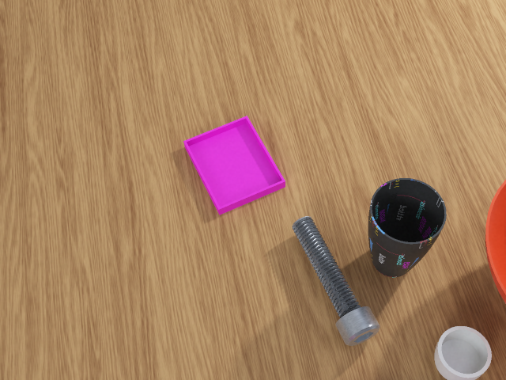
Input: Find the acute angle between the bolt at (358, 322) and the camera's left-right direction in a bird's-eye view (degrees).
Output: 66°
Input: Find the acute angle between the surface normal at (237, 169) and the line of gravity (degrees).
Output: 0°
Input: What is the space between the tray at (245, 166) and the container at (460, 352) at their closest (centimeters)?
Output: 19 centimetres
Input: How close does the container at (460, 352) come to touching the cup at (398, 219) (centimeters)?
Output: 6 centimetres
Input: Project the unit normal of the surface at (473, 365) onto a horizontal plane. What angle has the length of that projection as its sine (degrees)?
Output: 1°
